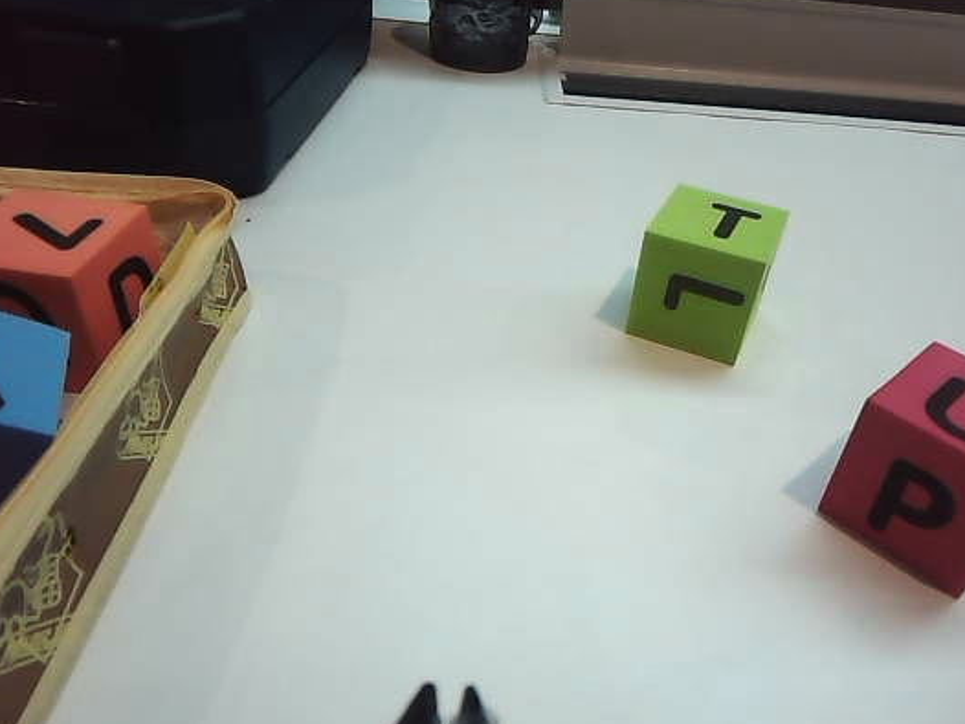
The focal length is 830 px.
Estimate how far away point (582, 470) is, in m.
0.296
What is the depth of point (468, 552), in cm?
26.2
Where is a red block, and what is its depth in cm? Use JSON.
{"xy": [951, 466], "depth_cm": 24.7}
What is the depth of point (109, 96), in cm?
37.8
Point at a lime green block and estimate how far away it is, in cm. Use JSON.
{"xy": [709, 274], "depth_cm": 33.2}
